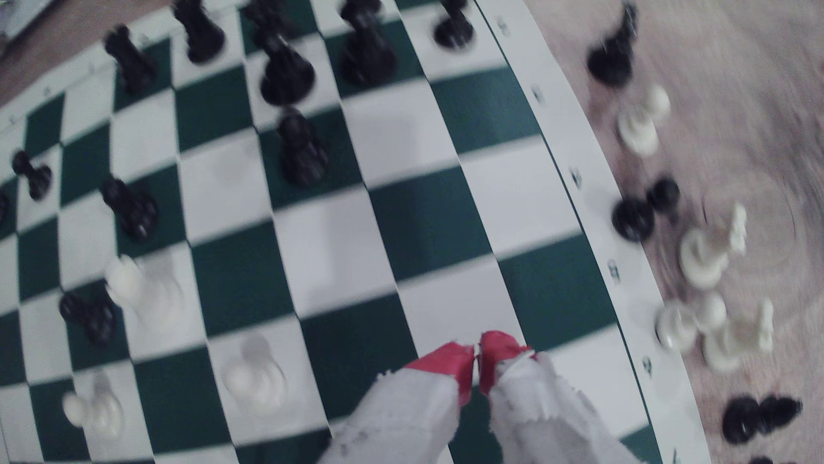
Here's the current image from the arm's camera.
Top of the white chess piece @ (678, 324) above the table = 28 millimetres
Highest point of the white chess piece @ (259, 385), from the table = 18 millimetres
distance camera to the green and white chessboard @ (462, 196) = 199 millimetres
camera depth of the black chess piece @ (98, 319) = 168 millimetres
